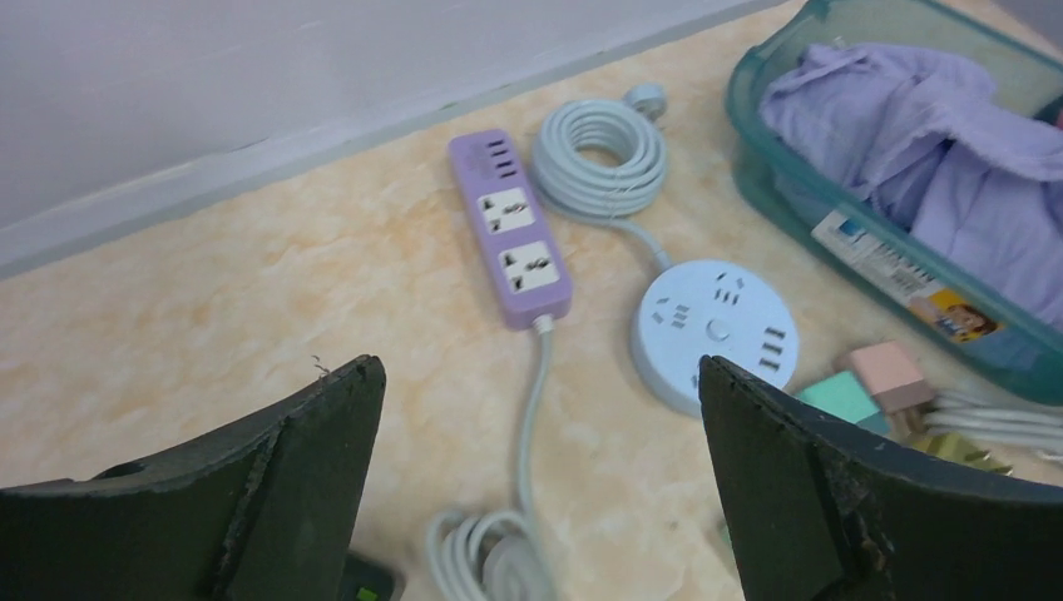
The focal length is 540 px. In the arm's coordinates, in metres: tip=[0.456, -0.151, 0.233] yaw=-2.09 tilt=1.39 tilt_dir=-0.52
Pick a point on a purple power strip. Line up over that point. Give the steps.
Purple power strip: pixel (507, 218)
Where the gripper would land: (539, 501)
Gap right in the picture ~ -0.025 m
Gap up in the picture ~ 0.186 m
Picture right, in the arm's axes = (cos(yaw), sin(yaw)) = (cos(-2.09), sin(-2.09)) = (-0.496, -0.868)
Picture up, in the arm's axes = (-sin(yaw), cos(yaw)) = (0.868, -0.496)
Move = gap right * picture right + gap up * picture up = -0.025 * (-0.496, -0.868) + 0.186 * (0.868, -0.496) = (0.174, -0.071) m
Target = tip + move = (0.456, -0.151) + (0.174, -0.071) = (0.630, -0.222) m
Distance to move = sqrt(0.174**2 + (-0.071)**2) = 0.188 m
Lined up before moving (within 0.02 m)? 0.188 >= 0.02, so no
